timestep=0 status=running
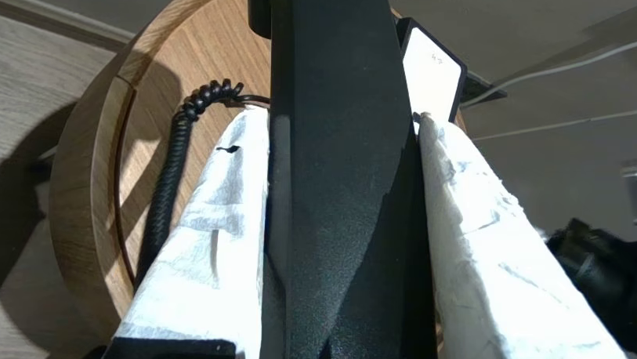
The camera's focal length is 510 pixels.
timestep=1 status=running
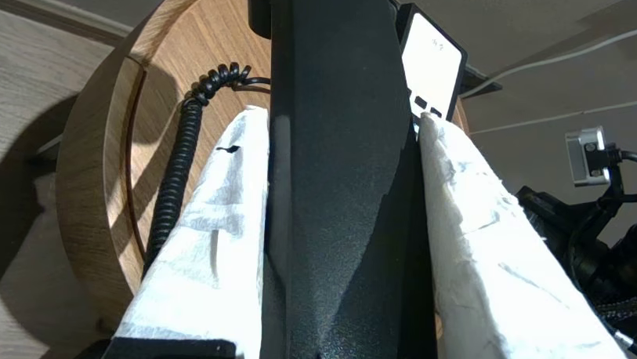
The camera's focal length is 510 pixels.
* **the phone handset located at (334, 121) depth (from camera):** 111 millimetres
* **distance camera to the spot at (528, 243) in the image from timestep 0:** 79 millimetres
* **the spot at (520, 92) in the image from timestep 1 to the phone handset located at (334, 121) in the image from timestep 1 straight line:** 973 millimetres
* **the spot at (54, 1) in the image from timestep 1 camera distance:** 766 millimetres
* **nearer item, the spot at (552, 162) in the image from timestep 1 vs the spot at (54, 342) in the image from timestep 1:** the spot at (54, 342) in the image from timestep 1
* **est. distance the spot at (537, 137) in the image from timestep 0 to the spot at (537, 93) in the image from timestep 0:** 212 millimetres
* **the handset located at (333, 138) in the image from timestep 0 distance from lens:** 106 millimetres
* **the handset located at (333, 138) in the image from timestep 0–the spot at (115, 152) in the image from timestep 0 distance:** 274 millimetres
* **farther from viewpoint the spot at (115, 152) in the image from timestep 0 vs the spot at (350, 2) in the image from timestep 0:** the spot at (115, 152) in the image from timestep 0
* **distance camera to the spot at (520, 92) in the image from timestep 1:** 992 millimetres
